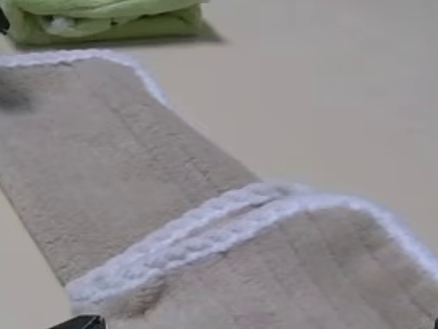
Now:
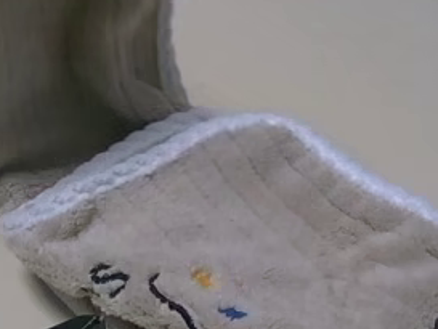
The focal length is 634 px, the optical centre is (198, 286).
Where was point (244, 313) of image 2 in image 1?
out of view
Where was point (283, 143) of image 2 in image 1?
[365, 230]
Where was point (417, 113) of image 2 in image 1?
out of view
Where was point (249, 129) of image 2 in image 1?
[331, 212]
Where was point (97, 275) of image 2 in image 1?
out of view
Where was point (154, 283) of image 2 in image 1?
out of view
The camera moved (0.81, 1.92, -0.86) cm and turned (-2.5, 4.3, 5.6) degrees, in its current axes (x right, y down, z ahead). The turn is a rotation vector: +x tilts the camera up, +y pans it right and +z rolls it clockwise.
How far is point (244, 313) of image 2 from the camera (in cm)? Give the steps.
In image 1: out of view, so can't triangulate
Depth ≈ 18.0 cm
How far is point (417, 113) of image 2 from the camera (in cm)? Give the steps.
In image 1: out of view, so can't triangulate
Depth ≈ 34.7 cm
